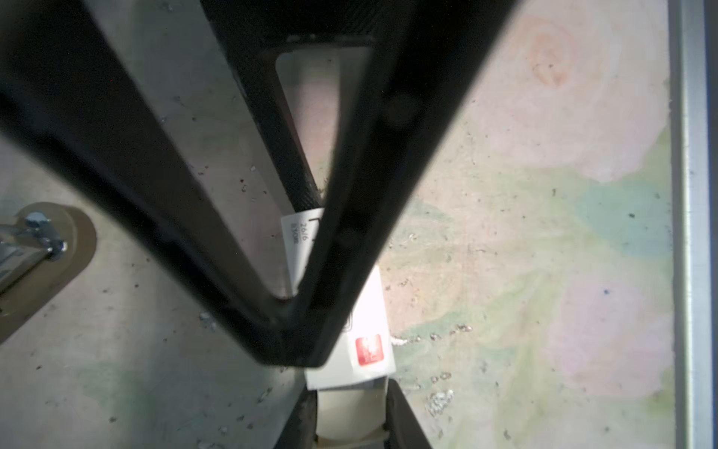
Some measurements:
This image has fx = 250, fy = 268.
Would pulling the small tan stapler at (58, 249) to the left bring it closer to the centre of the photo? No.
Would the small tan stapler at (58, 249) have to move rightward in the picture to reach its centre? Yes.
